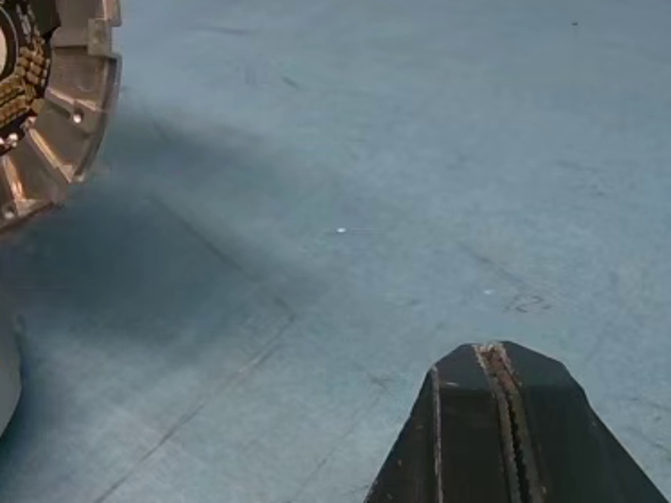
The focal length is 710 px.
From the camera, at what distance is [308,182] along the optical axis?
0.830 feet

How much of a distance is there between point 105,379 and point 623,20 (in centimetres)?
28.5

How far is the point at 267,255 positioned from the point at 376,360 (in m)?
0.06

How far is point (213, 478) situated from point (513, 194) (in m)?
0.14

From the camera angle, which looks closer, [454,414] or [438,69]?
[454,414]

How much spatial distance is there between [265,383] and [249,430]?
0.01 meters

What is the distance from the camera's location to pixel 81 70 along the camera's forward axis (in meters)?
0.17

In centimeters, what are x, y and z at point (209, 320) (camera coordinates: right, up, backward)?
(-3.5, -2.0, -20.5)

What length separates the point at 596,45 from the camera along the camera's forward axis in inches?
12.47

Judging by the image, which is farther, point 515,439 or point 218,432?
point 218,432

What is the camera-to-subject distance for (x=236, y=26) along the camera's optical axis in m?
0.36

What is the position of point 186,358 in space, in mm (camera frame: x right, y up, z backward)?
(-40, -29, -195)

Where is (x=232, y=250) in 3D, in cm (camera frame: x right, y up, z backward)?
(-3.2, 0.0, -22.8)

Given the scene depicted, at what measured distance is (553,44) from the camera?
320 mm

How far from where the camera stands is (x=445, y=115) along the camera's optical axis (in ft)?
0.92

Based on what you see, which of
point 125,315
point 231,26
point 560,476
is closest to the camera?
point 560,476

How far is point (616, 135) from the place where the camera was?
0.853 feet

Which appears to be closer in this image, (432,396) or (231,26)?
(432,396)

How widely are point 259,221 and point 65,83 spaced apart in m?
0.08

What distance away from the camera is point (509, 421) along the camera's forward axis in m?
0.07

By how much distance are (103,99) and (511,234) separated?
0.12 m

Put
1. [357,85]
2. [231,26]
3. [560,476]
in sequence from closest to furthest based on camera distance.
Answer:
[560,476]
[357,85]
[231,26]

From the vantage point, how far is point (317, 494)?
0.16 meters
